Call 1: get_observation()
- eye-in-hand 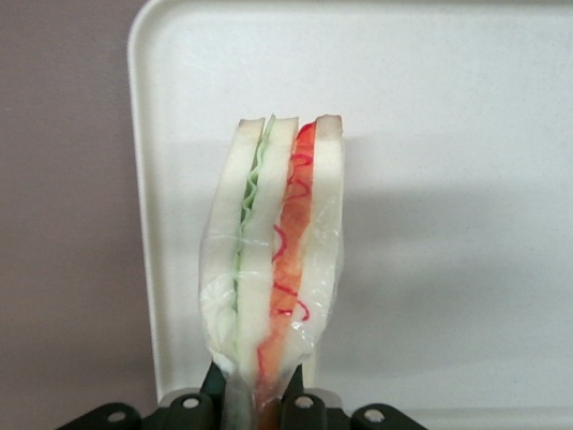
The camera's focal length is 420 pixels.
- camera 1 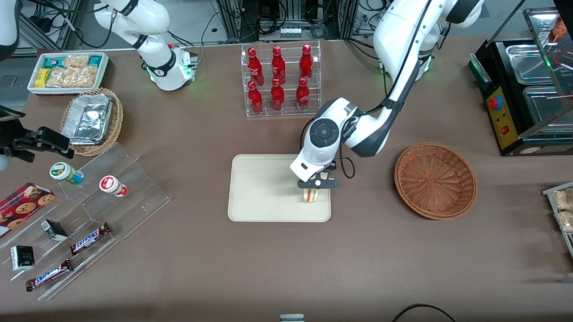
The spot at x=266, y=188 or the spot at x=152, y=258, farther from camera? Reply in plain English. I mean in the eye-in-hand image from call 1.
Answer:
Checking the spot at x=266, y=188 against the spot at x=152, y=258, the farther from the camera turns out to be the spot at x=152, y=258.
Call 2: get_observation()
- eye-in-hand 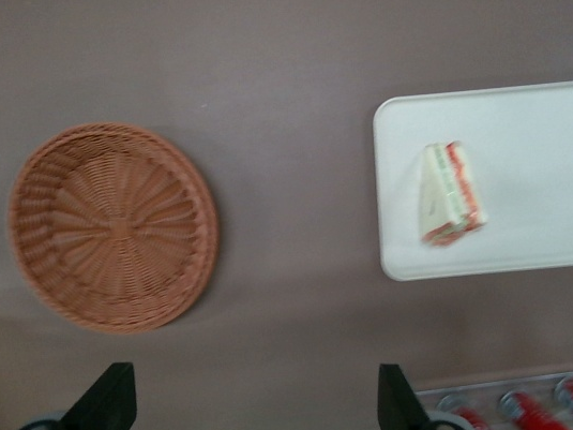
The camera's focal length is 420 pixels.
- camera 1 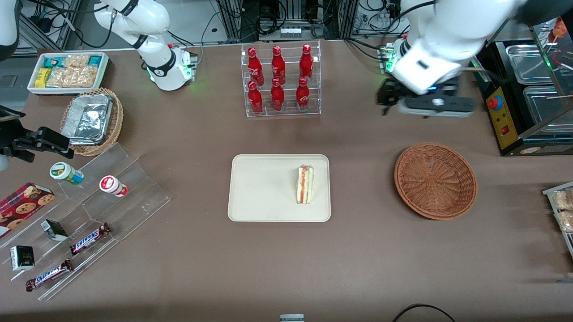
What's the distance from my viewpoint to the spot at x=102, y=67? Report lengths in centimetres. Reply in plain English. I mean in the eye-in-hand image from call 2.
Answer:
From the lens, the spot at x=102, y=67 is about 60.1 cm away.
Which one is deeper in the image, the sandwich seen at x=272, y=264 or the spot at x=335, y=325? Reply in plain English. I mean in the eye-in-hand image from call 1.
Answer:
Of the spot at x=335, y=325 and the sandwich seen at x=272, y=264, the camera is farther from the spot at x=335, y=325.
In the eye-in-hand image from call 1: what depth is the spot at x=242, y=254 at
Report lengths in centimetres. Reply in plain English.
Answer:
The distance from the camera to the spot at x=242, y=254 comes out to 14.1 cm.
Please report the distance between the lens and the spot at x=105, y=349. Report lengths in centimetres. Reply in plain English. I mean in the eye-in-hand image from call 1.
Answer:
The spot at x=105, y=349 has a depth from the camera of 25.8 cm.
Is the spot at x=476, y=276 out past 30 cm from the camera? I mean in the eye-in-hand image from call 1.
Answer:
no
